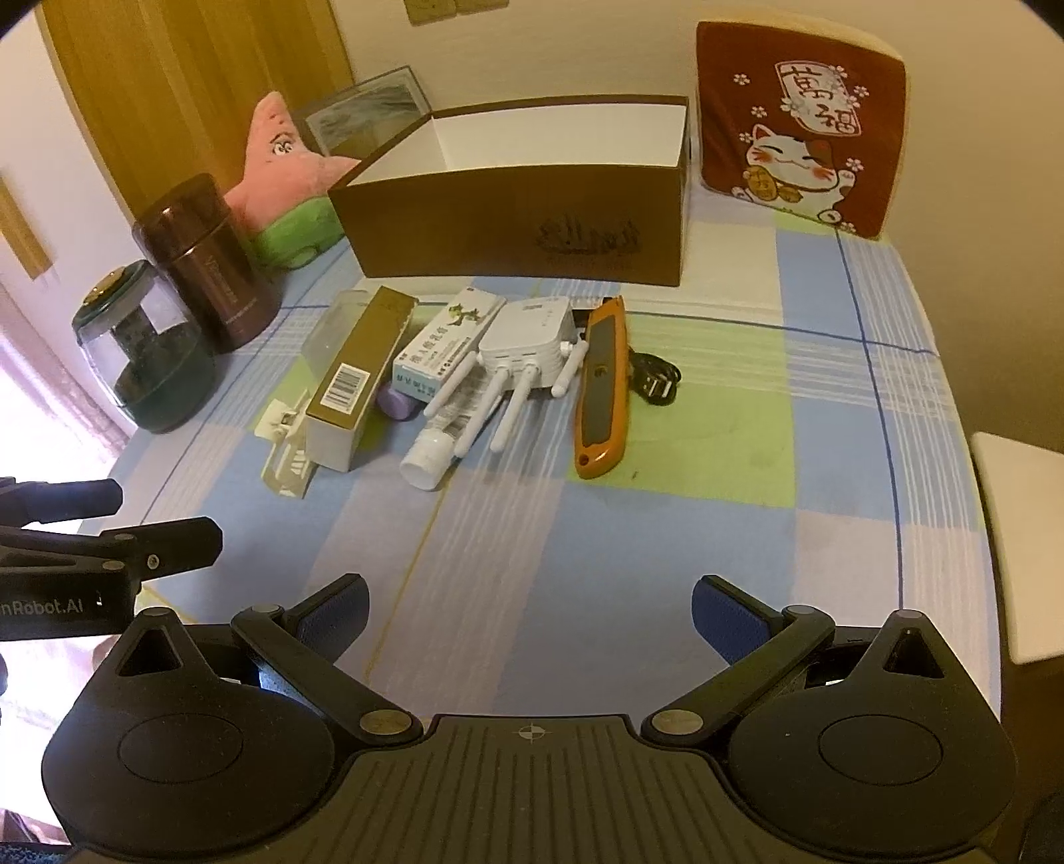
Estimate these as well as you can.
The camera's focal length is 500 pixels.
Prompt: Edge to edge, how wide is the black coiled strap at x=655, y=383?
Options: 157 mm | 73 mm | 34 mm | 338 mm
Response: 34 mm

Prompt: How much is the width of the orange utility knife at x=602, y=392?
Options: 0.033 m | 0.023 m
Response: 0.033 m

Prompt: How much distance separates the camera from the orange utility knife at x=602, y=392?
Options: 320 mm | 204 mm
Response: 320 mm

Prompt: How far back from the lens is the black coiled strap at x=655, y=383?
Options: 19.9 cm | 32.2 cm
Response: 32.2 cm

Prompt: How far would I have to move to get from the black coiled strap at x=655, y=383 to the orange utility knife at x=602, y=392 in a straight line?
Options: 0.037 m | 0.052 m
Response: 0.037 m

